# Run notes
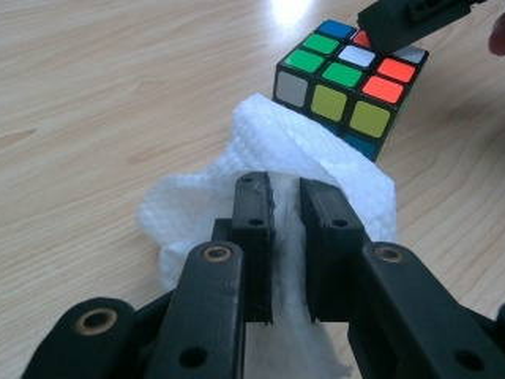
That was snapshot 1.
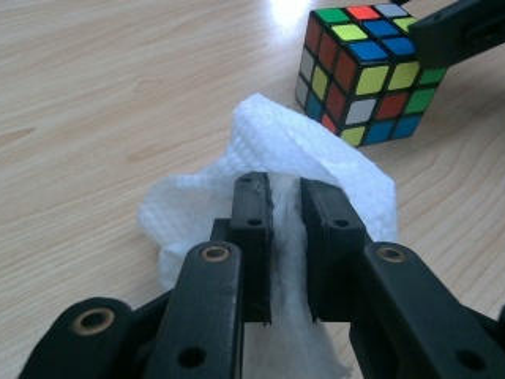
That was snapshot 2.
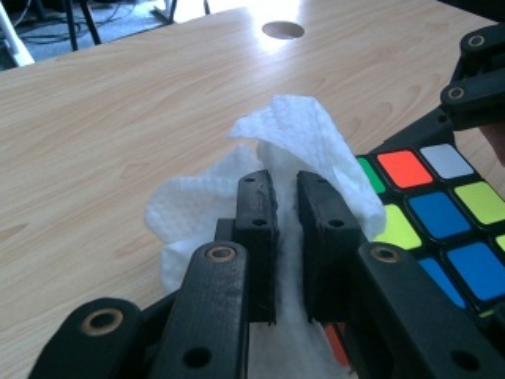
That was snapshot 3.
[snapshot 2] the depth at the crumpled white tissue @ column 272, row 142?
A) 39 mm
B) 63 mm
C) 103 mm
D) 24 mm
C) 103 mm

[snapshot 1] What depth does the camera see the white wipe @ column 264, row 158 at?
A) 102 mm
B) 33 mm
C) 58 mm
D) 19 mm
A) 102 mm

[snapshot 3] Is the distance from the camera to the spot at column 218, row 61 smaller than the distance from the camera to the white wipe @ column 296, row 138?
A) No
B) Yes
A) No

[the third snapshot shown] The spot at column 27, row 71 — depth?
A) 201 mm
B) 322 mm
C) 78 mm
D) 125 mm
B) 322 mm

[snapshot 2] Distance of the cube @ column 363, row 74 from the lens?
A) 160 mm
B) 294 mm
A) 160 mm

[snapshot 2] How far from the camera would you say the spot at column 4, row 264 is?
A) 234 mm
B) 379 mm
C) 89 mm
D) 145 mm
D) 145 mm

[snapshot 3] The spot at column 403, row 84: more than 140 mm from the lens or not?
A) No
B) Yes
B) Yes

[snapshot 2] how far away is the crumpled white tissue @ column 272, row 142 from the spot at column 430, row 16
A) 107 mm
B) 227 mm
A) 107 mm

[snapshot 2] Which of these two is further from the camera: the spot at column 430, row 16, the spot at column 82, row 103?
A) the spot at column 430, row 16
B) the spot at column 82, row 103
B) the spot at column 82, row 103

